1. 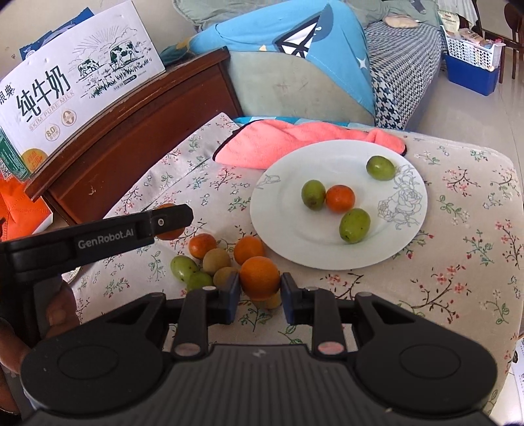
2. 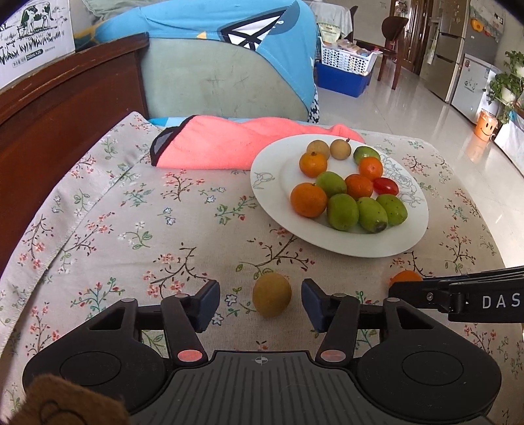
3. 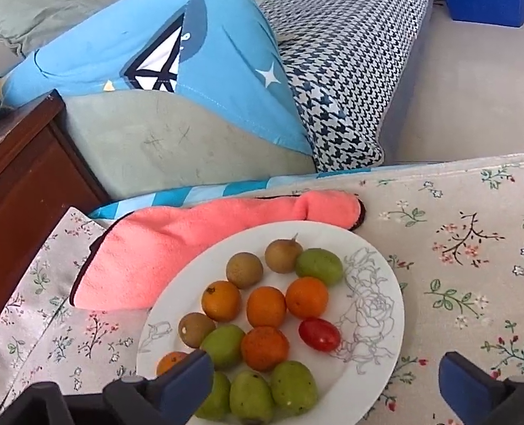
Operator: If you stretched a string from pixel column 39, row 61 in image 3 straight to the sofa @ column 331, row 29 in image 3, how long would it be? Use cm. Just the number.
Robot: 45.7
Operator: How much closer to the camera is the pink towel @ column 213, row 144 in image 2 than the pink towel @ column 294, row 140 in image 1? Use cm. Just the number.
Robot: 6.7
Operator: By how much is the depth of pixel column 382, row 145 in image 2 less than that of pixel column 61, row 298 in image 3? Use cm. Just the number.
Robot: 7.8
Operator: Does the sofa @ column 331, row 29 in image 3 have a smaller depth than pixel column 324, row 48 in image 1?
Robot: no
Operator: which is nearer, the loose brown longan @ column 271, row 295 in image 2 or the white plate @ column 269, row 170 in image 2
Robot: loose brown longan
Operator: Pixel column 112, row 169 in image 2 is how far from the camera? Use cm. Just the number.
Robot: 27.0
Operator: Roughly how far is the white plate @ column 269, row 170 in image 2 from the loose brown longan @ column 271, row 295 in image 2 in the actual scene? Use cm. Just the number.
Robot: 14.9
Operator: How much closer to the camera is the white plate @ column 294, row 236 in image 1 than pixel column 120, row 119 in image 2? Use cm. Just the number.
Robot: 8.5
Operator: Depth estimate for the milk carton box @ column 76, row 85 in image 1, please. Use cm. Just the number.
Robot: 30.1
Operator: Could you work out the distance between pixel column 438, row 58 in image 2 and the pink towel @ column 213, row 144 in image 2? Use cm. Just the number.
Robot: 351.9
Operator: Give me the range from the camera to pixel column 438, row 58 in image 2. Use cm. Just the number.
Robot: 194.8
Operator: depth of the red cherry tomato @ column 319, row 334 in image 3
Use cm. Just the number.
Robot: 25.0
